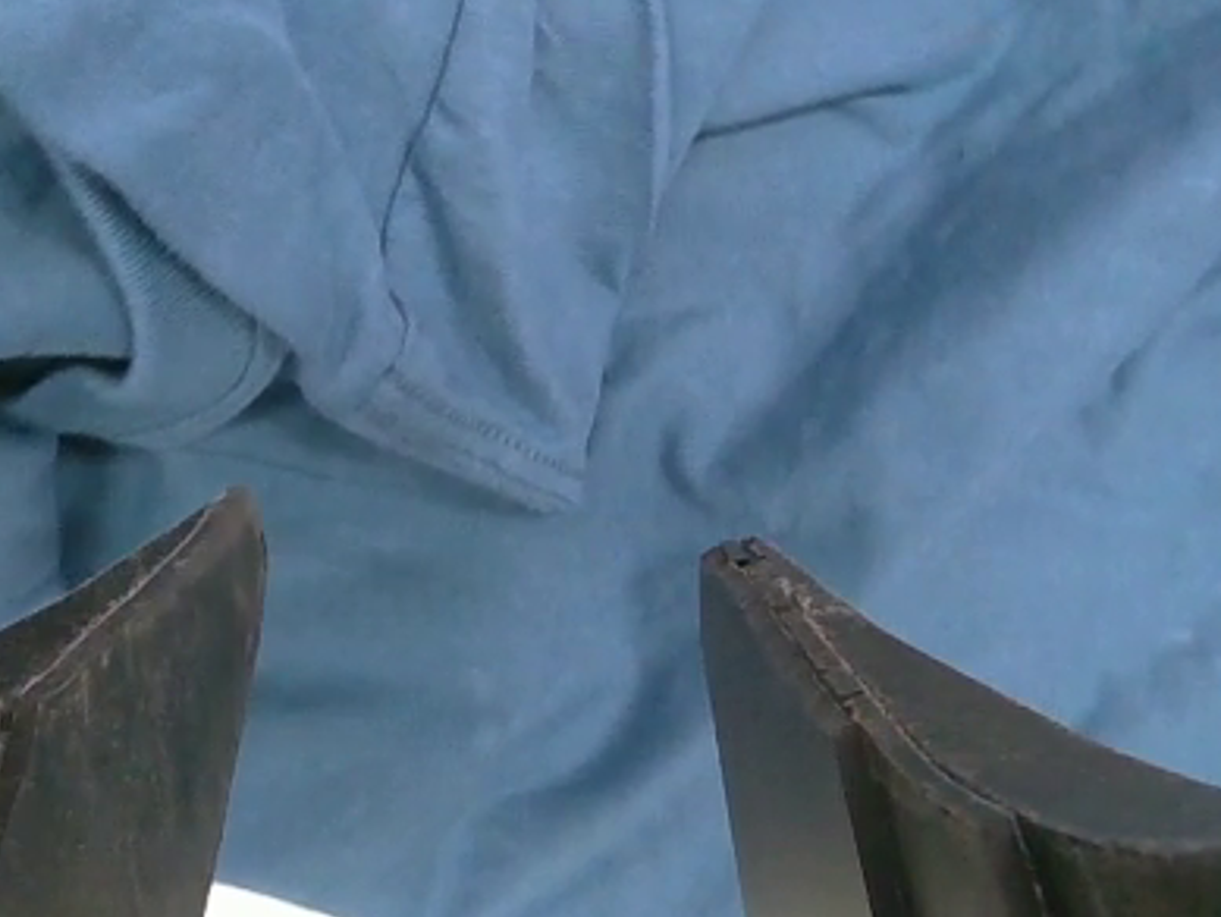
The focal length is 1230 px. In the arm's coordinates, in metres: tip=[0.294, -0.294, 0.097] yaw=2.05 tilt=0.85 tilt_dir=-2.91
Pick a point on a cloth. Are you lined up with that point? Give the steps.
Cloth: pixel (462, 114)
Going straight down, the gripper lands at: (379, 494)
Offset right in the picture ≈ 0.012 m
Offset up in the picture ≈ 0.064 m
Picture right, in the arm's axes = (cos(yaw), sin(yaw)) = (cos(2.05), sin(2.05)) = (-0.461, 0.887)
Picture up, in the arm's axes = (-sin(yaw), cos(yaw)) = (-0.887, -0.461)
Move = offset right × picture right + offset up × picture up = 0.012 × (-0.461, 0.887) + 0.064 × (-0.887, -0.461) = (-0.062, -0.019) m
Target = tip + move = (0.294, -0.294) + (-0.062, -0.019) = (0.232, -0.313) m
Length of the move = √((-0.062)² + (-0.019)²) = 0.065 m
Lined up (within 0.02 m)? 0.065 ≥ 0.02, so no
